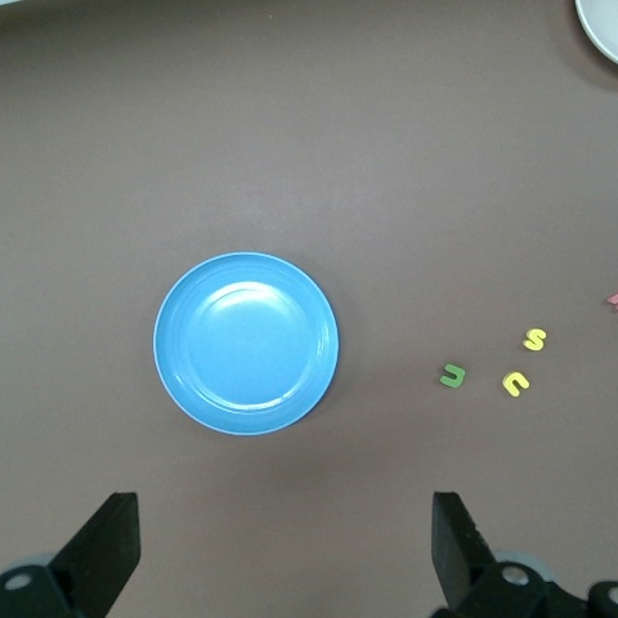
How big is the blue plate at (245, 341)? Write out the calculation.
True size: about 19.9 cm
Opposite edges: (153, 344), (339, 344)
Apparent size = 339 - 153 = 186 px
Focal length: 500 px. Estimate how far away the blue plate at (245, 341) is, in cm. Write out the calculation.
Depth = focal length * true size / apparent size = 500 * 19.9 / 186 = 53.5 cm
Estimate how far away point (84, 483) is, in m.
0.567
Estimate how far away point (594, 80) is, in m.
0.546
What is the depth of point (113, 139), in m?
0.545
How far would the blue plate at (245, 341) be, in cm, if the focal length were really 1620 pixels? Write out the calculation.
Depth = focal length * true size / apparent size = 1620 * 19.9 / 186 = 173.3 cm
